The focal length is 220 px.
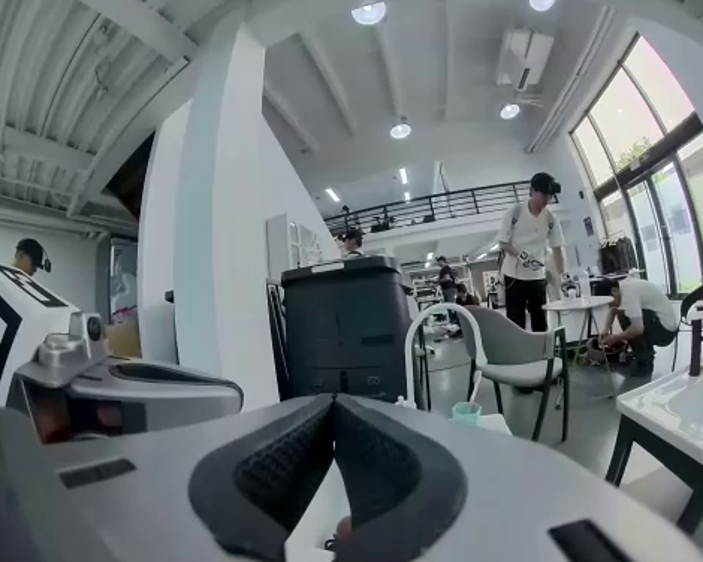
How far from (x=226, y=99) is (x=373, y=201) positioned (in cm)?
653.1

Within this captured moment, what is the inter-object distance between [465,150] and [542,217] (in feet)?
17.989

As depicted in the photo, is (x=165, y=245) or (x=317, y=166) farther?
(x=317, y=166)

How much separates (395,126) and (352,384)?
6292 millimetres

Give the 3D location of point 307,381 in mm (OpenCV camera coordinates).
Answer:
(-182, 426, 891)

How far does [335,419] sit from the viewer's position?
0.098 metres

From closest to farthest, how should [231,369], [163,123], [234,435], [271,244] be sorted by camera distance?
[234,435]
[231,369]
[163,123]
[271,244]

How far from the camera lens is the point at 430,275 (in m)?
6.034

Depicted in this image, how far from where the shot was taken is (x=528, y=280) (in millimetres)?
1568

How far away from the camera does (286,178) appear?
2.910m

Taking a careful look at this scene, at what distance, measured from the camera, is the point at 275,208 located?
8.331 feet

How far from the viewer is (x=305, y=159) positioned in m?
5.972

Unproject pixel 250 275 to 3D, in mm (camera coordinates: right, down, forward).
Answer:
(-334, -17, 703)

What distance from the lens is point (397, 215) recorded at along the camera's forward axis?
6.282 metres

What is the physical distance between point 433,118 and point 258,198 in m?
6.347

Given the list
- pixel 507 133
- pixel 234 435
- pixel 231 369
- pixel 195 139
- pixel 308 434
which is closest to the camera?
pixel 234 435

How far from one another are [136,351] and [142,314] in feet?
0.812

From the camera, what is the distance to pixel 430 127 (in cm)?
544.1

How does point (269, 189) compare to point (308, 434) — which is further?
point (269, 189)

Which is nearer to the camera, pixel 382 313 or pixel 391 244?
pixel 382 313

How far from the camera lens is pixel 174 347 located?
113.6cm

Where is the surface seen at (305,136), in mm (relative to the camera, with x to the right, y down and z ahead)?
(-1163, -3831, 5298)

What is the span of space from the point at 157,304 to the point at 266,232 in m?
1.378
